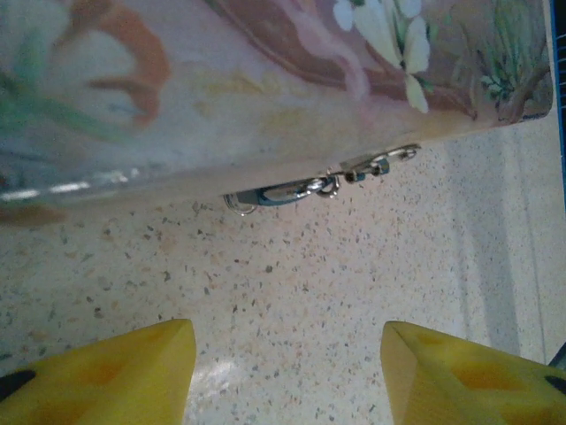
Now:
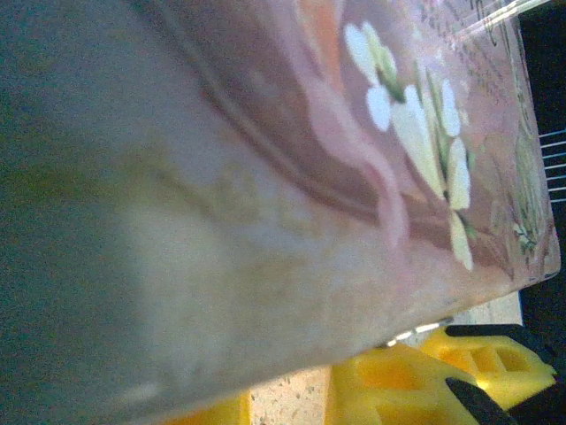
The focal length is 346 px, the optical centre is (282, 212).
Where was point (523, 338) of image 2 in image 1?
moved
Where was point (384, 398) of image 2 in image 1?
moved
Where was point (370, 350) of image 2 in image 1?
moved
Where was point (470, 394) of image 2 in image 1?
on the gripper
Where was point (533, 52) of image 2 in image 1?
out of view
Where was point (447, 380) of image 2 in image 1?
on the gripper
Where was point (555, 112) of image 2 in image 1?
out of view
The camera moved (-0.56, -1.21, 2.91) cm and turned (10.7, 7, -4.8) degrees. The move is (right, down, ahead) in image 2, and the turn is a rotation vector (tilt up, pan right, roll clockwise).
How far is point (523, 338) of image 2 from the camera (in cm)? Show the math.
Same point in image 1: it moved, so can't triangulate
Depth by eye ~ 14.2 cm
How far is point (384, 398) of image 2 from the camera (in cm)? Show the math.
Same point in image 1: it moved, so can't triangulate
Depth by eye ~ 5.7 cm
